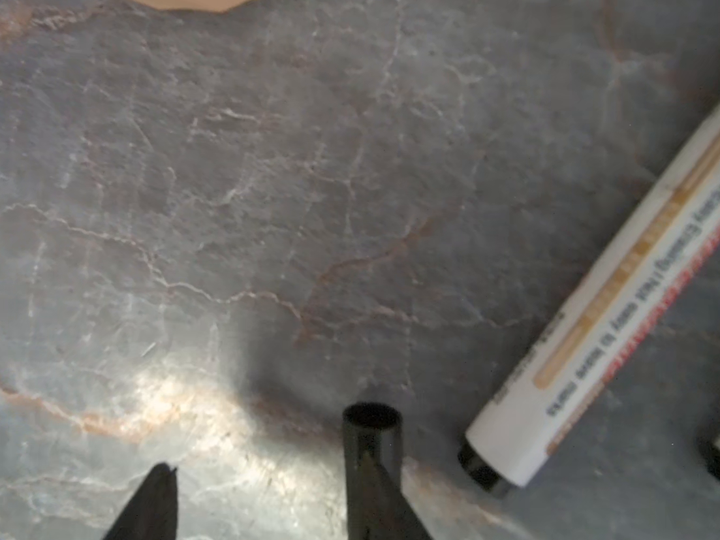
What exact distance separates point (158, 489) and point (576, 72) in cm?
11.8

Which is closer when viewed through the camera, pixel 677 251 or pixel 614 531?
pixel 677 251

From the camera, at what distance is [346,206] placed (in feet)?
0.362

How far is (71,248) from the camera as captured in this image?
0.366 feet

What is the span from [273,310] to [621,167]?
8.5 cm

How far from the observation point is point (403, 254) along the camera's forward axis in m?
0.112

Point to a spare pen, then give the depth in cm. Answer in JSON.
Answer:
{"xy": [662, 267], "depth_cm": 10.0}

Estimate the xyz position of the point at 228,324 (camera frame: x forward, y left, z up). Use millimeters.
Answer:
(114, 36, -13)

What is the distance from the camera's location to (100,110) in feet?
0.349

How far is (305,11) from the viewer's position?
0.340ft

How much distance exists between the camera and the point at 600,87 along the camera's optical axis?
107 mm

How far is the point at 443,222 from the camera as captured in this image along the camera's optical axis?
11.1 cm

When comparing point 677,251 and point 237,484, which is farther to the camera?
point 237,484

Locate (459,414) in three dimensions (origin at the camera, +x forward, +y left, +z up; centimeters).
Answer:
(11.7, -2.2, -3.2)

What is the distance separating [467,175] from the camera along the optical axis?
0.109 meters

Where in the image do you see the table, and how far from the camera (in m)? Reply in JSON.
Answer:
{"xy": [107, 200], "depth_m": 0.110}

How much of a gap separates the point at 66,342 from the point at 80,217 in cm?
3.5

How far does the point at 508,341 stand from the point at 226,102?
0.289ft

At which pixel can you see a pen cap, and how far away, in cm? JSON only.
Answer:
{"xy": [373, 427], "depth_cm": 10.7}
